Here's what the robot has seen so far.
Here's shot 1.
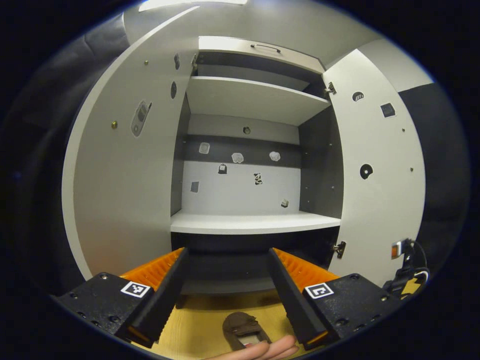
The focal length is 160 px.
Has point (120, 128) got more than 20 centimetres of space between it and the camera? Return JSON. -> {"estimate": false}
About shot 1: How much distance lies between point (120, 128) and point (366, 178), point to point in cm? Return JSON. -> {"estimate_cm": 46.1}
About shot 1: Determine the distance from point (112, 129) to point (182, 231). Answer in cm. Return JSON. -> {"estimate_cm": 26.6}
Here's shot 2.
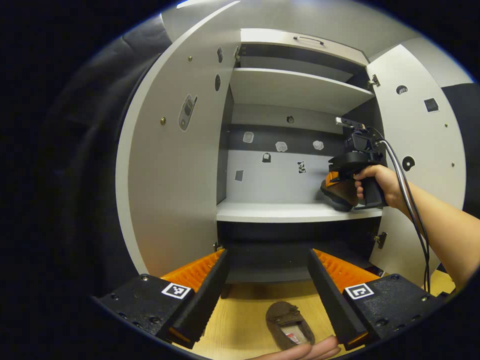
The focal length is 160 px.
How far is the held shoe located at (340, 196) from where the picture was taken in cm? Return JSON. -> {"estimate_cm": 34.0}
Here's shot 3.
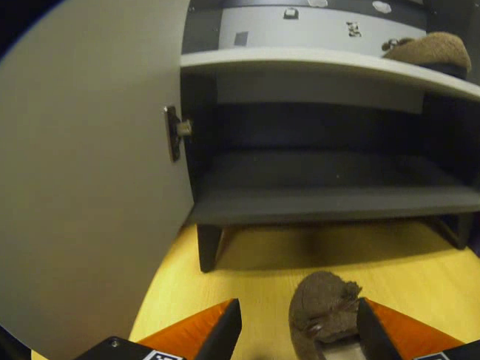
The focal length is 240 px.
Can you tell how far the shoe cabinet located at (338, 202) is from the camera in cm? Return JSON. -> {"estimate_cm": 25.4}
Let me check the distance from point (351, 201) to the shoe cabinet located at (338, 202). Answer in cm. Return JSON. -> {"estimate_cm": 1.8}
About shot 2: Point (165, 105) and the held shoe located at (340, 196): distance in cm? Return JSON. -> {"estimate_cm": 40.7}
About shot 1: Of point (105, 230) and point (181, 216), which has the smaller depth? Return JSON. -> {"estimate": "point (105, 230)"}
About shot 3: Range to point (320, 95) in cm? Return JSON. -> {"estimate_cm": 43.7}
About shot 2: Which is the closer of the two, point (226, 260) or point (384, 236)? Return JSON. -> {"estimate": "point (226, 260)"}
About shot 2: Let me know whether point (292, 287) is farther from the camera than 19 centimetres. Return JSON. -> {"estimate": true}
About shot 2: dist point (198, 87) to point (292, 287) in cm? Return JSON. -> {"estimate_cm": 61.6}
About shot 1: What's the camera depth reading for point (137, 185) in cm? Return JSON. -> {"estimate_cm": 14.9}
